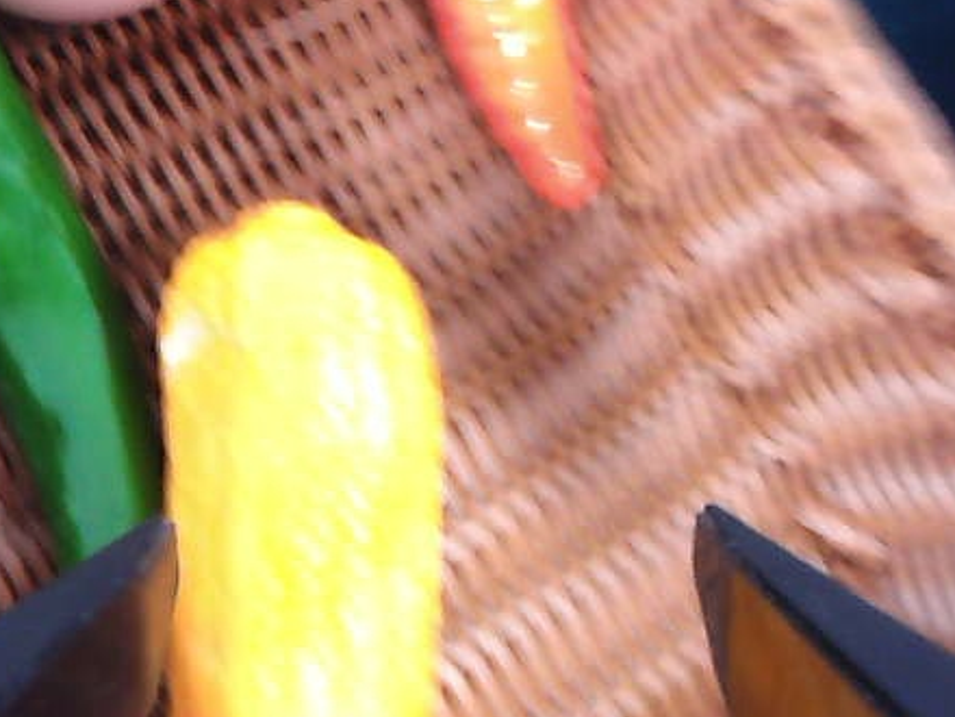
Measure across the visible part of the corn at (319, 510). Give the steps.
True size ≈ 4.7 cm
Edge pixels: (168, 510), (441, 510)
Size in pixels = 441 - 168 = 273 px
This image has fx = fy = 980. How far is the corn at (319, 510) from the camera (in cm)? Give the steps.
Distance from the camera = focal length * true size / size in pixels = 980 * 4.7 / 273 = 16.9 cm
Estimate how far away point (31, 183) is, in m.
0.189
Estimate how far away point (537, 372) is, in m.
0.218
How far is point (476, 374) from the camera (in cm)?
21.7
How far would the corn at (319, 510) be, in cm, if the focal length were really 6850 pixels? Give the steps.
Distance from the camera = focal length * true size / size in pixels = 6850 * 4.7 / 273 = 117.9 cm
